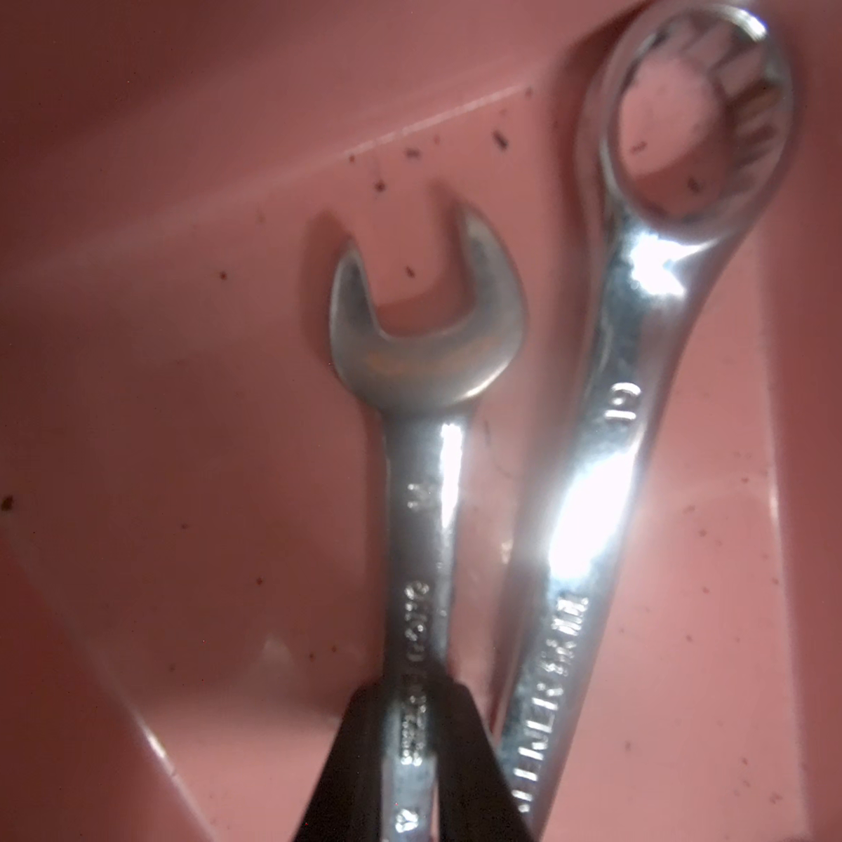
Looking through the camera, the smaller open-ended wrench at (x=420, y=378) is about 78 millimeters away.
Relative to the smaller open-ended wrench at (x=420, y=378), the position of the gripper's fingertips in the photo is lower.
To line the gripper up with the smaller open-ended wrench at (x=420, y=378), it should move 0 millimeters to the right and 59 millimeters up.
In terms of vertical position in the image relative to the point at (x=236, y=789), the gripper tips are further up.
